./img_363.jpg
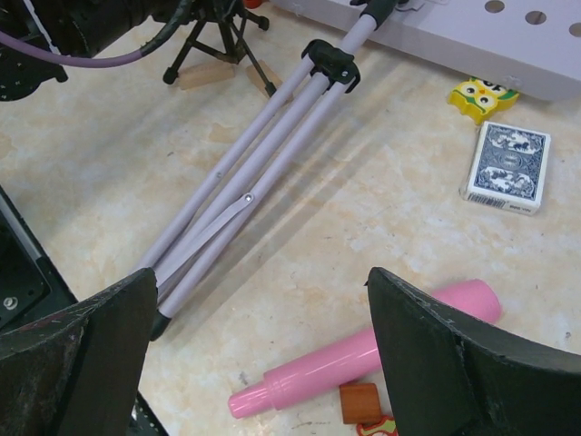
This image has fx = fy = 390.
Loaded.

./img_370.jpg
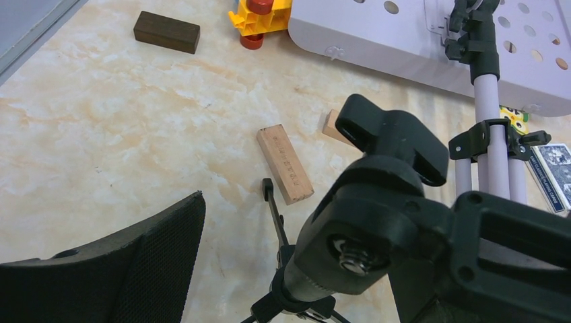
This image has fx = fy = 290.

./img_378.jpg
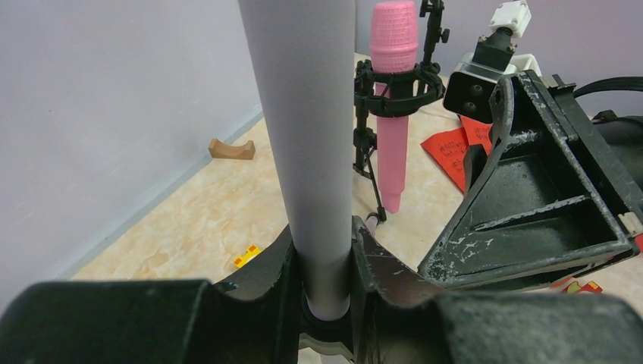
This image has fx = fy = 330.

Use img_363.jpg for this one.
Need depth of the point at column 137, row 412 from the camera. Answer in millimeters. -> 342 millimeters
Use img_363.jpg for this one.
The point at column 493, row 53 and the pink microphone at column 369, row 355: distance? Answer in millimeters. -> 331 millimeters
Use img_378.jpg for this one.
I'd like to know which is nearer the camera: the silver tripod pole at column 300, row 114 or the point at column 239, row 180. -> The silver tripod pole at column 300, row 114
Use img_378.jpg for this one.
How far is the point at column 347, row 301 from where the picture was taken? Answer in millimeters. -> 128 millimeters
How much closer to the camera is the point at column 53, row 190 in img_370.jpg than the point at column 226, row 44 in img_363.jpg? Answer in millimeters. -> 286 millimeters
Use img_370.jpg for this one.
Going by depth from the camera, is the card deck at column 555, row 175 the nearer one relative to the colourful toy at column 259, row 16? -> No
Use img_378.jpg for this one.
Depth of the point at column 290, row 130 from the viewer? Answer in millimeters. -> 65 millimeters
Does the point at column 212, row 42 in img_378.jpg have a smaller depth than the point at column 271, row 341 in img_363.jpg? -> No
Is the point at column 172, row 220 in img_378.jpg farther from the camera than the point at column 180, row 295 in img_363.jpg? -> Yes
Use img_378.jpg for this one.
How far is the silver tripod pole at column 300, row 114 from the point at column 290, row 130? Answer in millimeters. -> 5 millimeters
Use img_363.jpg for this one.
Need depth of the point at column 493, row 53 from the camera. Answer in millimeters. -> 413 millimeters
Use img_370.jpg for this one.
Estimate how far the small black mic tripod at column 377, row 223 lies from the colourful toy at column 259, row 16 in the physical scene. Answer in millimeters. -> 290 millimeters
